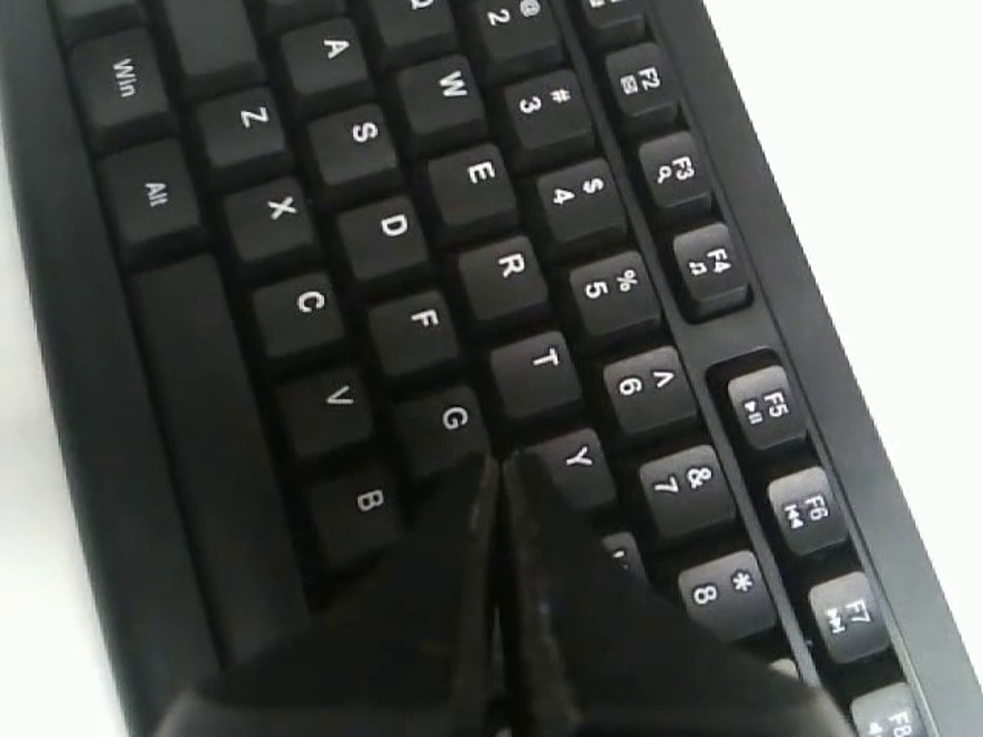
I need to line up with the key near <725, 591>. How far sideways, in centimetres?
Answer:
3.9 right
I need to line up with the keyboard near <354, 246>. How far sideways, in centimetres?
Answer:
2.7 left
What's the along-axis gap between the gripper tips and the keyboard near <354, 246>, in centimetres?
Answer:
3.8
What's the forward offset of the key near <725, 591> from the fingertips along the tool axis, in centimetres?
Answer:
0.6
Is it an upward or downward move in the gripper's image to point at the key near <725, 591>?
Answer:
down
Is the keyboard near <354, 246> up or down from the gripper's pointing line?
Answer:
up
